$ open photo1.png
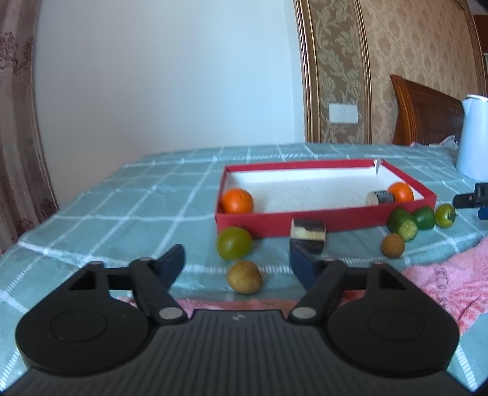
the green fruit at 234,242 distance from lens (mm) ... 207
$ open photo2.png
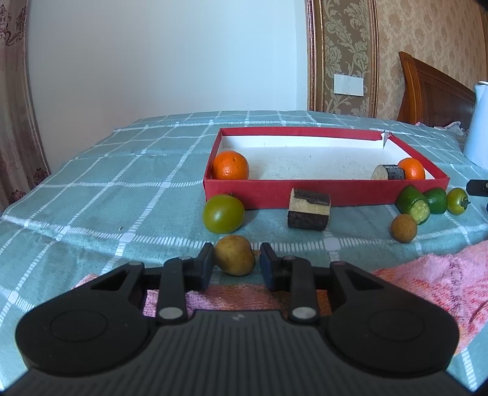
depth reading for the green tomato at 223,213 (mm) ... 179
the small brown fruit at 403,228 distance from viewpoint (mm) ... 157
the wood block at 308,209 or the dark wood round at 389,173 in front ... wood block
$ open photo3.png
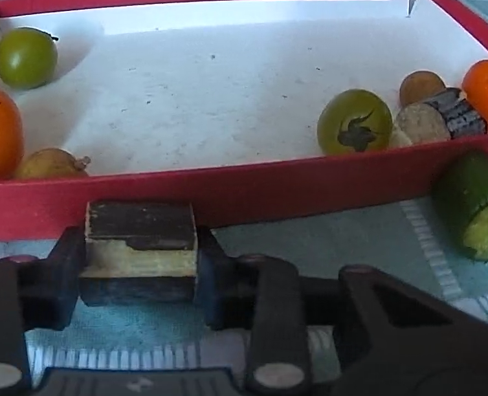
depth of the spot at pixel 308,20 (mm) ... 324
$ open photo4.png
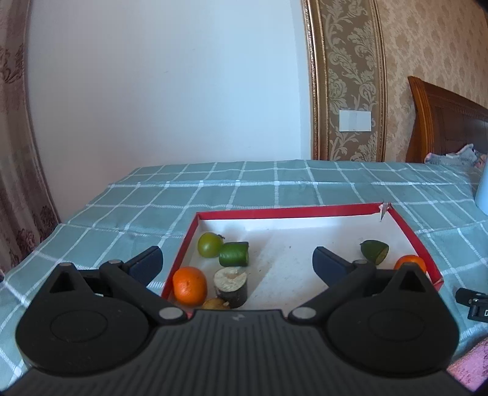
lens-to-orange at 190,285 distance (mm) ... 209
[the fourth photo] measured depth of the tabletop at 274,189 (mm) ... 491
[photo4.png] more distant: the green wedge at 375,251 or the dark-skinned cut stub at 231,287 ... green wedge
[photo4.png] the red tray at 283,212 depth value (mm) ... 342
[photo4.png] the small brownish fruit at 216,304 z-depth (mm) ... 199
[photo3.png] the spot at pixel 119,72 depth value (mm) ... 259
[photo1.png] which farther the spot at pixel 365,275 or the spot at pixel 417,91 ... spot at pixel 417,91
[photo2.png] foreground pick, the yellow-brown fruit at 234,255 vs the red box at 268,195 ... yellow-brown fruit
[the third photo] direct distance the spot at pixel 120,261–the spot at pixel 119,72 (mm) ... 160
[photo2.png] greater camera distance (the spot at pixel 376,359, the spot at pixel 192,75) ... spot at pixel 192,75
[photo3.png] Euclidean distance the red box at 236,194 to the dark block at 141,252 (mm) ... 48
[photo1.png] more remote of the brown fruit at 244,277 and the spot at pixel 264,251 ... spot at pixel 264,251
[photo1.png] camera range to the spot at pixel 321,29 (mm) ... 768
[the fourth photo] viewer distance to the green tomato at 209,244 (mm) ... 287
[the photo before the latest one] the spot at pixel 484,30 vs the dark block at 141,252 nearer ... dark block at 141,252
